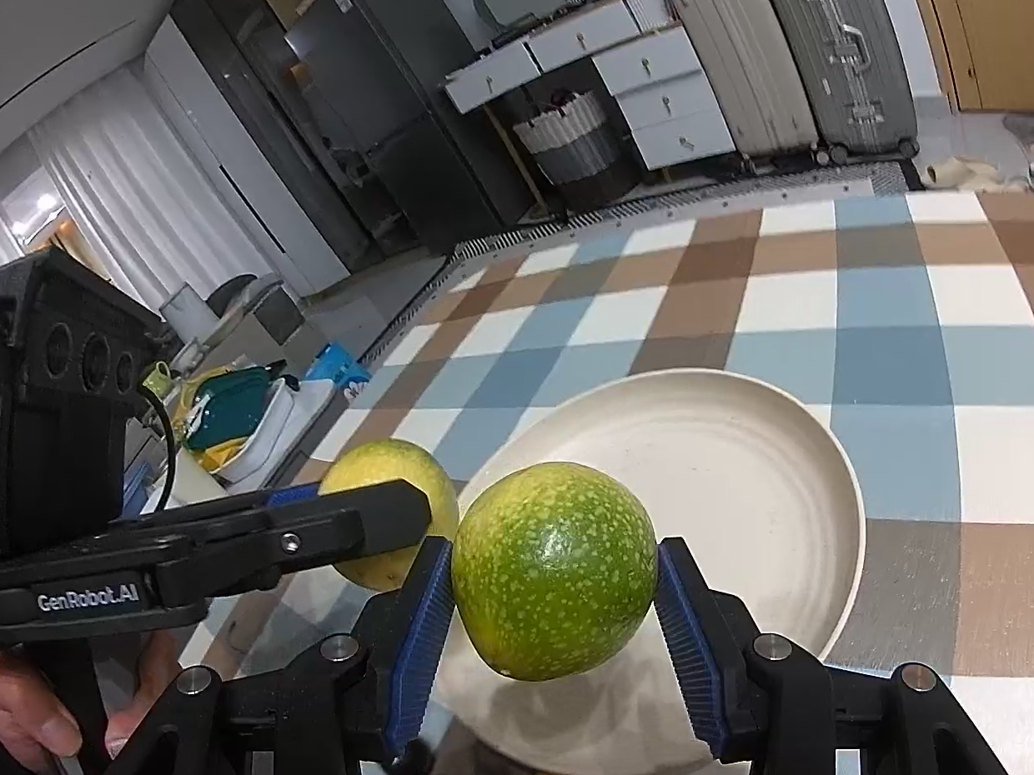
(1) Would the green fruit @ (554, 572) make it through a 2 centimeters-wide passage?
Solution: nope
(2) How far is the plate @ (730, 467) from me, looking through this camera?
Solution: around 22.7 centimeters
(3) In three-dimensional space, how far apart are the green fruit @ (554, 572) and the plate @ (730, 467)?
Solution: around 15.3 centimeters
